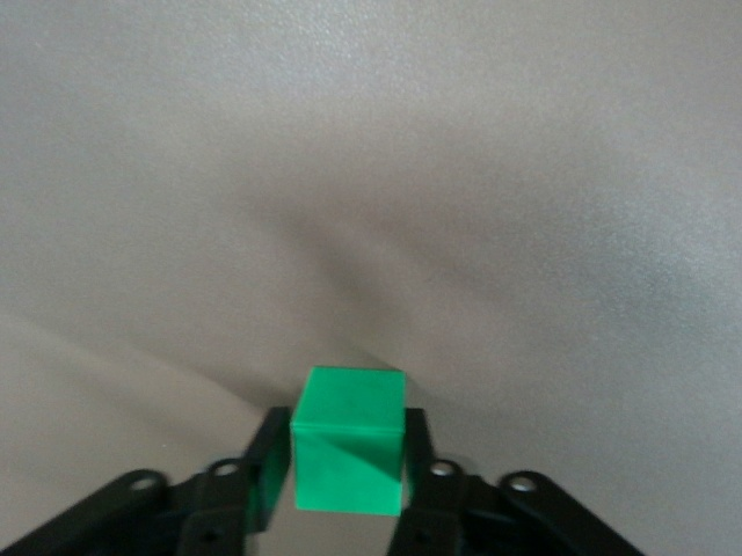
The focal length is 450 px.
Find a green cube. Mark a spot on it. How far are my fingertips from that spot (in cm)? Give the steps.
Where the fingertips would meet: at (346, 452), depth ≈ 16.4 cm
Green cube: at (347, 441), depth ≈ 13.3 cm
Ahead = object depth − fingertip depth = 13.3 − 16.4 = -3.1 cm
Right of the fingertips ≈ 0.2 cm
Down from the fingertips ≈ -1.5 cm
Straight-line distance = √(ahead² + right² + down²) = √((-3.1)² + 0.2² + (-1.5)²) = 3.4 cm
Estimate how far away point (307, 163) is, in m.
0.141
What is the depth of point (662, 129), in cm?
12.9
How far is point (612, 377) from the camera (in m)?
0.158
